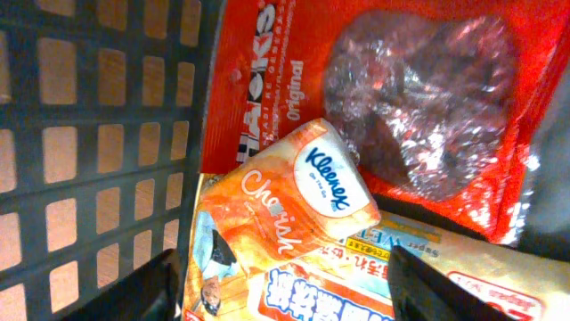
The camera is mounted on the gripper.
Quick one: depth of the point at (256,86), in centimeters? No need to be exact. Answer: 16
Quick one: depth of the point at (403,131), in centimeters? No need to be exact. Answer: 13
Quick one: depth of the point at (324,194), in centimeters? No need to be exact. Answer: 13
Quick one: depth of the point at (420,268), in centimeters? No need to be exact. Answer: 8
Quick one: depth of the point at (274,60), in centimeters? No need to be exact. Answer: 15
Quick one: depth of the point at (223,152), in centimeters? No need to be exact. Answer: 17
